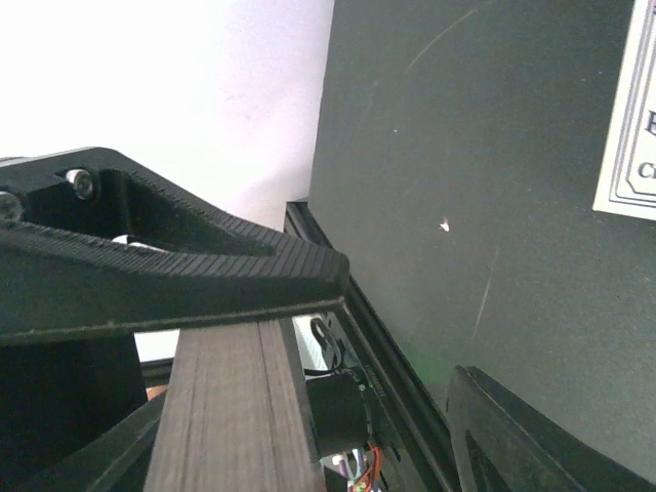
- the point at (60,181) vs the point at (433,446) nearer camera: The point at (60,181)
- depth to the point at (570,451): 56 mm
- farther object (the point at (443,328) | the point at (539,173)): The point at (443,328)
